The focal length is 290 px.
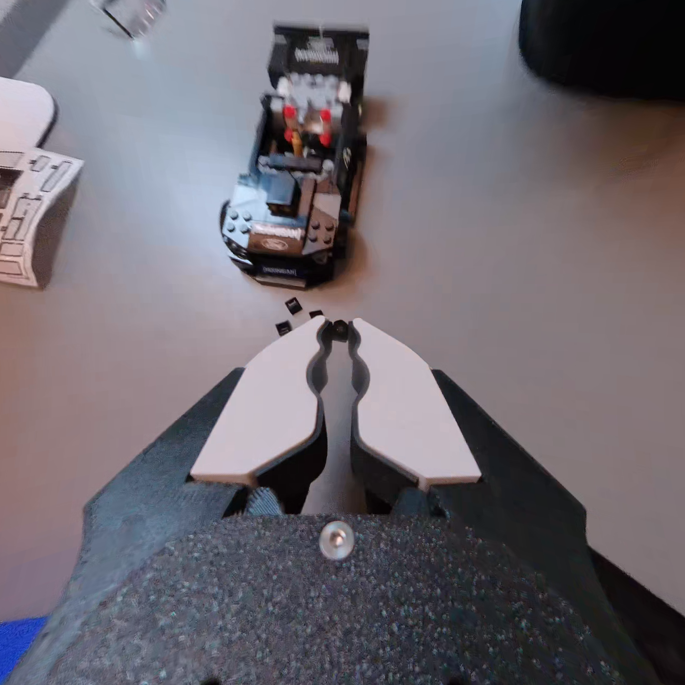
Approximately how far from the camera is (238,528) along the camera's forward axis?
0.050 meters

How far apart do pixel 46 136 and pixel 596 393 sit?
0.417m

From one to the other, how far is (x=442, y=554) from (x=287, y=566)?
0.026m

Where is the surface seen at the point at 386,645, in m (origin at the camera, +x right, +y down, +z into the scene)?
(0.006, 0.041, 0.039)

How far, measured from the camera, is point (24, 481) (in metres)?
0.169

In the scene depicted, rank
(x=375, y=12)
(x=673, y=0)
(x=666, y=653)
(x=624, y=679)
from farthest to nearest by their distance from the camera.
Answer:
1. (x=375, y=12)
2. (x=673, y=0)
3. (x=666, y=653)
4. (x=624, y=679)

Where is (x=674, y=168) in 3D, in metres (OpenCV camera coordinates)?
(0.218, -0.114, 0.189)

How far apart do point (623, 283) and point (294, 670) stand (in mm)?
238

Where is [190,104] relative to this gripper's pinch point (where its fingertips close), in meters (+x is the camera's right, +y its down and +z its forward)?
(-0.115, -0.172, 0.075)

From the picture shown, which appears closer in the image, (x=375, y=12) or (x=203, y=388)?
(x=203, y=388)

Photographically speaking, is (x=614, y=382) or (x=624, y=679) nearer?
(x=624, y=679)

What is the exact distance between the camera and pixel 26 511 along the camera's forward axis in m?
0.165

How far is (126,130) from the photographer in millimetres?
217

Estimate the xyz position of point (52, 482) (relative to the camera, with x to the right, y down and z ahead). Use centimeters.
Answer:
(-16.9, 8.2, 16.8)

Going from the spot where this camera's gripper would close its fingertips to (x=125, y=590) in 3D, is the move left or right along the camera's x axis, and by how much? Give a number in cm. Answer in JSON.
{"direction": "left", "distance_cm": 3.1}

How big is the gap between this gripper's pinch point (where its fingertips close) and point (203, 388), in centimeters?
9.6

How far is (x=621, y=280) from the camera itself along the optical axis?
17.5cm

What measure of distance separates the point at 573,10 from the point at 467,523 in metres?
0.316

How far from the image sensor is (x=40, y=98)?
0.221 m

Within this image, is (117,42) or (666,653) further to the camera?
(117,42)

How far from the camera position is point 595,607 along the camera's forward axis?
0.149ft

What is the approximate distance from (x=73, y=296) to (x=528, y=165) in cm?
31.8

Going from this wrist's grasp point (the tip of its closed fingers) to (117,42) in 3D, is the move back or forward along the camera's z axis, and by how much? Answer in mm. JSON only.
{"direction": "forward", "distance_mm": 91}

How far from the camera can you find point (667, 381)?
162mm

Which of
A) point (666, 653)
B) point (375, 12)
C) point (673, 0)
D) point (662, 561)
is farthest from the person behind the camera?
point (375, 12)

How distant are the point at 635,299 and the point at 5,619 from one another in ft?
1.306

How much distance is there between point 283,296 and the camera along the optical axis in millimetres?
184
